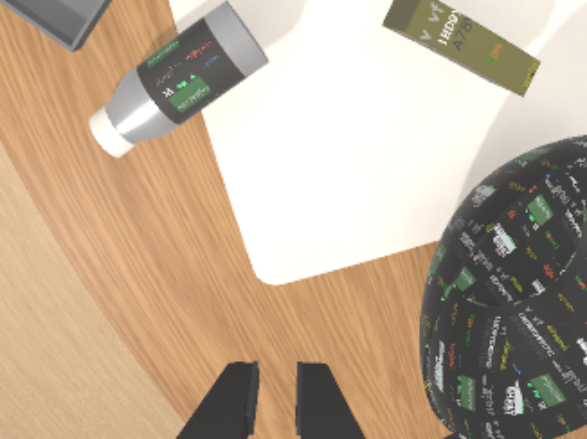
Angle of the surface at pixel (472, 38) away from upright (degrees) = 90
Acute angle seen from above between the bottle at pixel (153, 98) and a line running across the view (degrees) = 34
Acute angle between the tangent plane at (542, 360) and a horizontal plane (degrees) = 61
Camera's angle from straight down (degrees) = 27
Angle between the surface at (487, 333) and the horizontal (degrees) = 56
